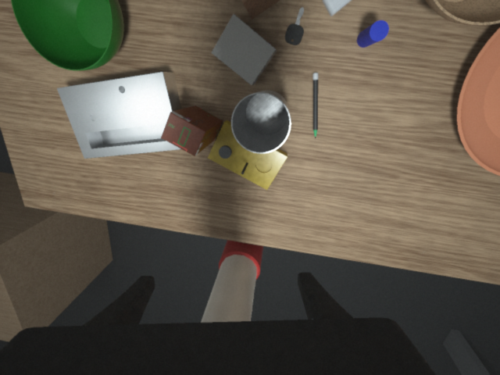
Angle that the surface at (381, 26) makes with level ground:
0°
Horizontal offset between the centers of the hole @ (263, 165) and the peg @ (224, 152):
0.070 m
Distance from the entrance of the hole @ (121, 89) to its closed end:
0.013 m
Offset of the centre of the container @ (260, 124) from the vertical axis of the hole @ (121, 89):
0.230 m
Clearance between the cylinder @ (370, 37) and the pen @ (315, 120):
0.064 m
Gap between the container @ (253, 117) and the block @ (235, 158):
0.005 m
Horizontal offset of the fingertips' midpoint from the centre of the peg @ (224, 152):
0.075 m
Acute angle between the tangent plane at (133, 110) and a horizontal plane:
0°
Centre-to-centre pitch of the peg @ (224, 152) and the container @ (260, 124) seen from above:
0.092 m
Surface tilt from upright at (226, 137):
90°
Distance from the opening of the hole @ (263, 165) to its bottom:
0.004 m
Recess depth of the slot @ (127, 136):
0.035 m
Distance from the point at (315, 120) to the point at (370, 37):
0.129 m
